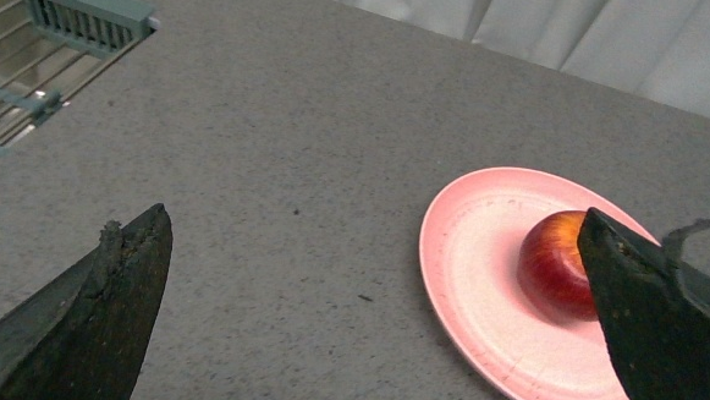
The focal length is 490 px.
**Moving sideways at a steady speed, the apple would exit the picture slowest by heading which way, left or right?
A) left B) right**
A) left

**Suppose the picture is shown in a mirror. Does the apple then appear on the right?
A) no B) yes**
A) no

